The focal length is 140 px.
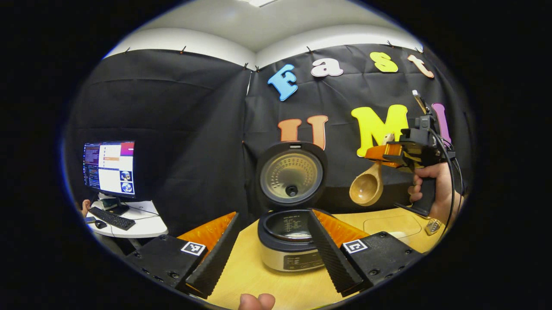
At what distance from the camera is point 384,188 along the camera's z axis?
19.45 inches

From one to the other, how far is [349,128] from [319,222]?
0.657 m

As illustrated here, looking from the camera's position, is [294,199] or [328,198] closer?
[294,199]

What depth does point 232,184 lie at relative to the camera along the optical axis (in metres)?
0.866

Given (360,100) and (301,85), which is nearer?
(360,100)

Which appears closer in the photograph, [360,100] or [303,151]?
[303,151]

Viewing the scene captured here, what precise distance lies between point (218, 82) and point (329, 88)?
787 mm

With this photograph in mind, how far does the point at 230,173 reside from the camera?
87.0cm

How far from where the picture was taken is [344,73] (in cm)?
62.1

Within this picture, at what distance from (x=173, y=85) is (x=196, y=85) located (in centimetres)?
17.1

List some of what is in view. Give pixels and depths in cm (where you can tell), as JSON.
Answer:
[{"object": "bench", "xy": [267, 280]}, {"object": "rice cooker", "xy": [290, 241], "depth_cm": 23.9}]

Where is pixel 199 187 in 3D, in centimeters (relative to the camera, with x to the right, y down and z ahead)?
(-46.4, 21.9, 73.1)

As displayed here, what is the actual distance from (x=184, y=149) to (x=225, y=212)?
53.1cm

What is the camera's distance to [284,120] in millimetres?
864

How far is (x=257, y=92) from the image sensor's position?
100.1 centimetres

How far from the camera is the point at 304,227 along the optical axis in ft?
1.311

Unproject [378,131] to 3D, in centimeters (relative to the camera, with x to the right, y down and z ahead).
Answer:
(50.4, -13.9, 52.1)

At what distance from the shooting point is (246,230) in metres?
0.491
